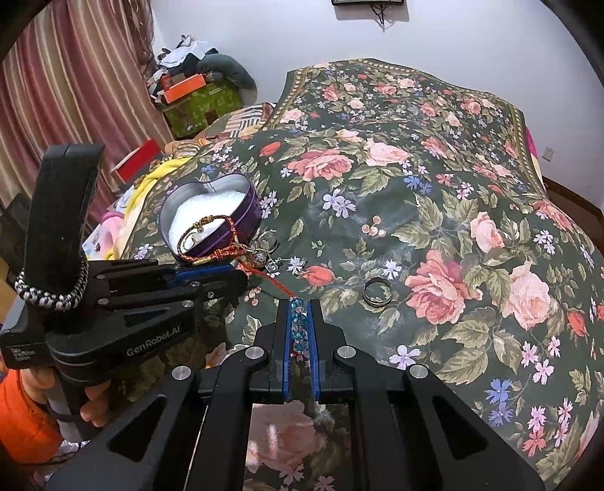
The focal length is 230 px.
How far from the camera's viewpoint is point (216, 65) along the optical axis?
1109 mm

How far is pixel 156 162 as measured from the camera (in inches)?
30.69

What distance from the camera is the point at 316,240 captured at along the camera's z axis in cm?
18.6

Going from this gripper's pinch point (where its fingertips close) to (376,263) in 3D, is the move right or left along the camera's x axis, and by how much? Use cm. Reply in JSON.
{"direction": "right", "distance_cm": 6.0}

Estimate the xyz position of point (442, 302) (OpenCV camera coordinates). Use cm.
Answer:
(9.9, 3.5, 13.1)

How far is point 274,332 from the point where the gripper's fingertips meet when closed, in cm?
3.6

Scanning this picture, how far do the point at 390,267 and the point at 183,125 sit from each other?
5.714ft

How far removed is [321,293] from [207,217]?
116 mm

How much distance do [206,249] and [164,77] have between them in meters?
1.713

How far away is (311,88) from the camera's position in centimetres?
50.5

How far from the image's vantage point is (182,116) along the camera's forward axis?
1.299 meters

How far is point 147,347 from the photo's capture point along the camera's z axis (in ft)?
0.262

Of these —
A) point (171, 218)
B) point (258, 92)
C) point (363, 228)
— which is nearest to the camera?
point (363, 228)

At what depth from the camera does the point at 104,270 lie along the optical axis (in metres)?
0.120

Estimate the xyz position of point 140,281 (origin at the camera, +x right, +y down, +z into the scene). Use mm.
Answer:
(-108, 22, 137)

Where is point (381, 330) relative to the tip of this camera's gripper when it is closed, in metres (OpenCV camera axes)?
(0.055, 0.015, 0.008)

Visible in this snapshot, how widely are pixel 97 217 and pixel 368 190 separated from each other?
5.877 ft

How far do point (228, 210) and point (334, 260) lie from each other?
0.319 ft

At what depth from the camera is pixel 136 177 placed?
3.031 feet

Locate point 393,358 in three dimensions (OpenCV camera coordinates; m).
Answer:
(0.060, 0.066, 0.122)

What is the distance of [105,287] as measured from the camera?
111 mm

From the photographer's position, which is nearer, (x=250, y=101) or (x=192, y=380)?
(x=192, y=380)

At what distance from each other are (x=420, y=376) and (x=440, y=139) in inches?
15.19

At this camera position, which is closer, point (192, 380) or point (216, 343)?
point (192, 380)

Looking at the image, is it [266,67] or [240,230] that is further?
[266,67]

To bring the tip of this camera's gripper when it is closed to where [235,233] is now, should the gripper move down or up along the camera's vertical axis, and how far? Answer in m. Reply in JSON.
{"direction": "up", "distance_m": 0.049}

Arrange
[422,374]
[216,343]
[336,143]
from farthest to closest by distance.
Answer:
[336,143] > [216,343] > [422,374]
